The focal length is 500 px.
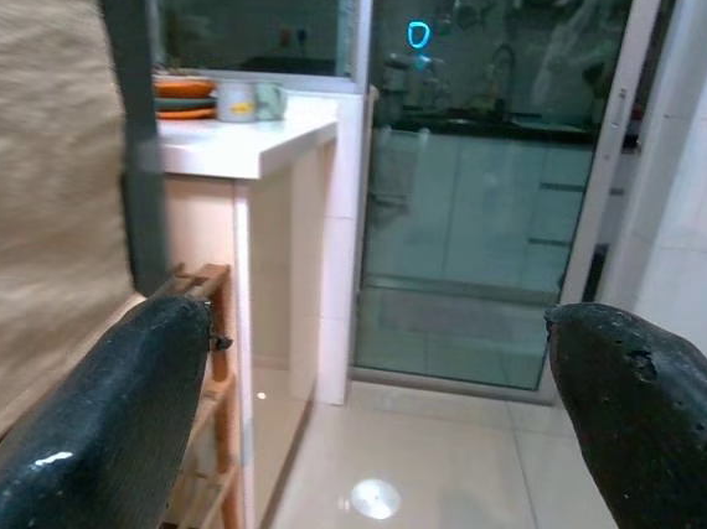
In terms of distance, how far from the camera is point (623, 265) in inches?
45.74

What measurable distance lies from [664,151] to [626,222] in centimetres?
17.5

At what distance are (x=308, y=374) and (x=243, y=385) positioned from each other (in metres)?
0.41

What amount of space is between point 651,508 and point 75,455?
76mm

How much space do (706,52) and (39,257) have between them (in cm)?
113.0

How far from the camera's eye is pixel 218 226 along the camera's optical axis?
0.69 metres

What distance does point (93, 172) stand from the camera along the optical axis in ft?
1.35

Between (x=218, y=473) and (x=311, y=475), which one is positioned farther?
(x=311, y=475)

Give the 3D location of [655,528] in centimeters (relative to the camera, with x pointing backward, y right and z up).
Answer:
(-7.1, 4.2, -3.7)

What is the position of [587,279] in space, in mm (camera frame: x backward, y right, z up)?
(-1257, 579, -37)

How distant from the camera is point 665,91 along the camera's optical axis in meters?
1.04

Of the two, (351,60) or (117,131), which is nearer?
(117,131)

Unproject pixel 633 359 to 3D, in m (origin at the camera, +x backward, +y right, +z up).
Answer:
(-0.075, 0.041, -0.014)

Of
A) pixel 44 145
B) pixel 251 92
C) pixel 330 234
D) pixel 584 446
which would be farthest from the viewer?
pixel 330 234

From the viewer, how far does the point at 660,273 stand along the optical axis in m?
1.08

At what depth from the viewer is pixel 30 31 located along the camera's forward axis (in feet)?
1.10

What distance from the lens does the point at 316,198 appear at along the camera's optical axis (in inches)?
42.07

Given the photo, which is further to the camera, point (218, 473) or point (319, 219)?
point (319, 219)

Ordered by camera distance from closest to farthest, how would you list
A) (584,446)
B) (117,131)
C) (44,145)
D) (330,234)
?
(584,446), (44,145), (117,131), (330,234)

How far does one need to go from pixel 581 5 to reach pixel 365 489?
1.12 meters

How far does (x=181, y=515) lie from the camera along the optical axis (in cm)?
70.0

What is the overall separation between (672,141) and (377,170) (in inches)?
24.83

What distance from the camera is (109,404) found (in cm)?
6.2
